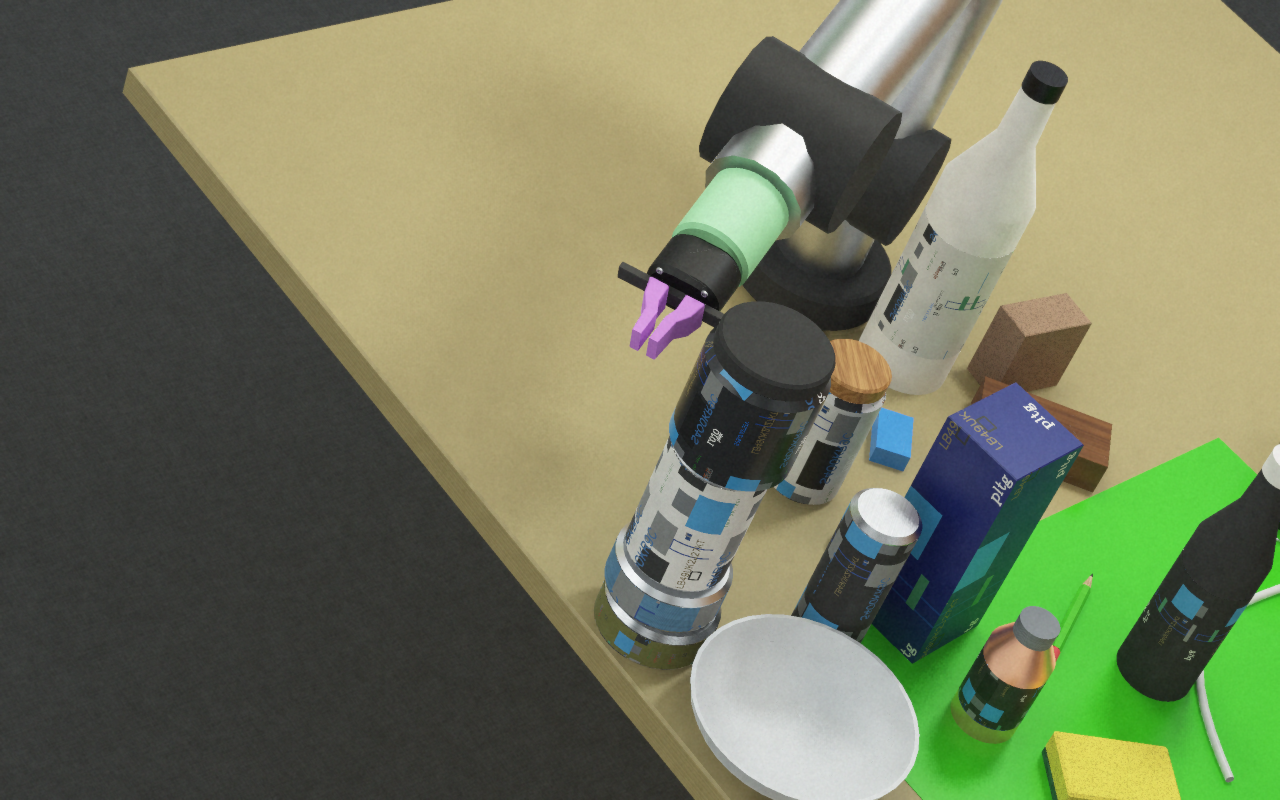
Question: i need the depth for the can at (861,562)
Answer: 199 centimetres.

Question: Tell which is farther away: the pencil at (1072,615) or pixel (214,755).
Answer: Pixel (214,755).

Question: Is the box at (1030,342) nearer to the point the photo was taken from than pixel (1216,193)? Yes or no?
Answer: Yes.

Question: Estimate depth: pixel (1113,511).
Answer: 228 centimetres.

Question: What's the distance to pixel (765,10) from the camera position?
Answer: 263 centimetres.

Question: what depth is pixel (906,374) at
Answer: 229 centimetres.

